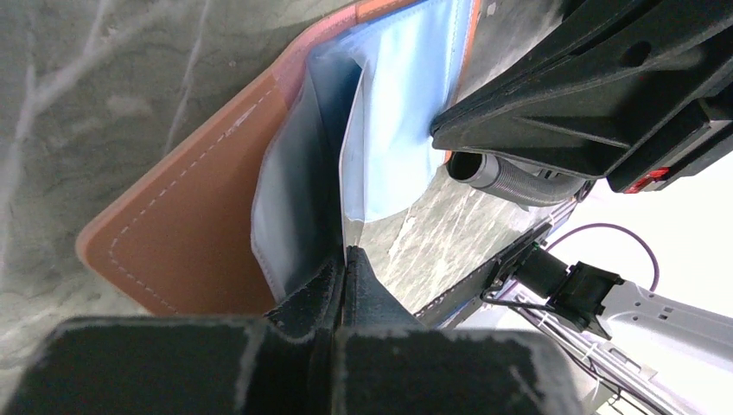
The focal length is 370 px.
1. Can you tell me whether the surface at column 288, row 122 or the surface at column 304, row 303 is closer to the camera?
The surface at column 304, row 303
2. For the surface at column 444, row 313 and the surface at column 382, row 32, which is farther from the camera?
The surface at column 444, row 313
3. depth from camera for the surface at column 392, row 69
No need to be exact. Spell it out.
Thirteen centimetres
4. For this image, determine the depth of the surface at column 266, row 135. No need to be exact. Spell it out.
Eleven centimetres
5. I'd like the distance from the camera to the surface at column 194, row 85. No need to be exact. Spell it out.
Ten centimetres
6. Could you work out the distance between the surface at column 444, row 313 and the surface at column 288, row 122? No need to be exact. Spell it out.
Thirty-eight centimetres
